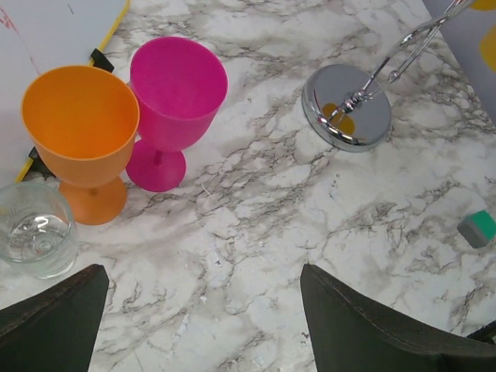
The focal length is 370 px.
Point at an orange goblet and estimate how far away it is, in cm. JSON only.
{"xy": [80, 112], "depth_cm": 32.1}
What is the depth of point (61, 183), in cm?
41.6
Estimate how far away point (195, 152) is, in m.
0.480
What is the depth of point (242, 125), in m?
0.513
